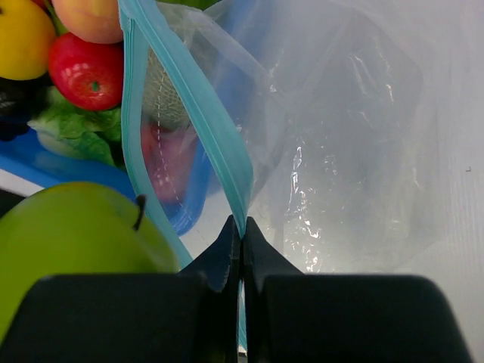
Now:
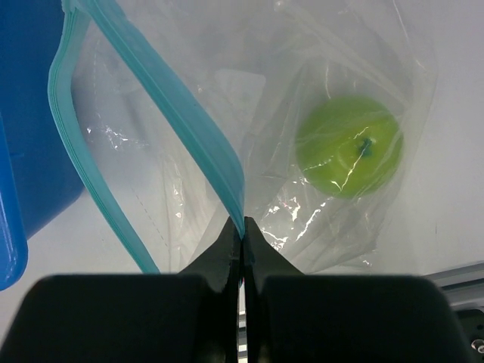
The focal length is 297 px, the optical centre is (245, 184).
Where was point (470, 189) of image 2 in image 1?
out of view
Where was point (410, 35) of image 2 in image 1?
out of view
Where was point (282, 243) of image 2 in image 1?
hidden
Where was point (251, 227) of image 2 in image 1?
on the gripper
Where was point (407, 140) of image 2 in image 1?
out of view
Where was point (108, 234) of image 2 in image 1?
hidden
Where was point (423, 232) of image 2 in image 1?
out of view
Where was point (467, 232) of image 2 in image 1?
out of view
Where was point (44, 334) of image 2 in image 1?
on the gripper
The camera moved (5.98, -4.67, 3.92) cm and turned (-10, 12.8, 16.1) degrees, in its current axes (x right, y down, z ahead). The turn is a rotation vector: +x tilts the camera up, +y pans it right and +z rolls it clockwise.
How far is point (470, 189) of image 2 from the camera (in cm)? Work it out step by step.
Match in image 1: out of view, so can't triangulate
Depth: about 27.4 cm
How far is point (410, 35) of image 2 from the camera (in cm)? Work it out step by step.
Match in image 1: out of view, so can't triangulate
Depth: about 24.5 cm
